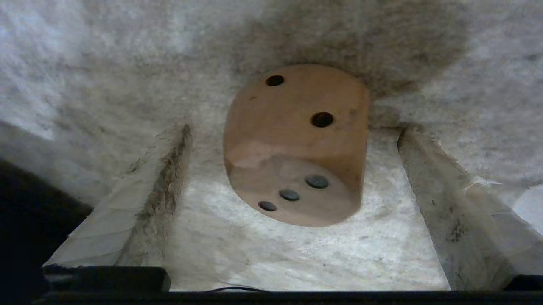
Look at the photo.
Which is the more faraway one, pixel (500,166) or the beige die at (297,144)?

pixel (500,166)

